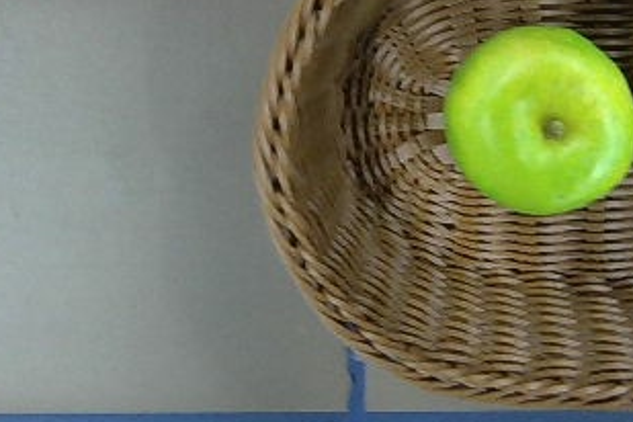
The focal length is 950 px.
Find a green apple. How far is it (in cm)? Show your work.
Position in the image: (541, 115)
Edges: (472, 52), (609, 189)
Span in the image = √((609 − 472)² + (189 − 52)²) = 194 px
Real span ≈ 7.9 cm
Depth = focal length × real span ÷ span in the image = 950 × 7.9 ÷ 194 = 38.7 cm
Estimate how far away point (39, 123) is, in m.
0.477
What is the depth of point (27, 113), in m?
0.476
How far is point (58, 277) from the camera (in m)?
0.494
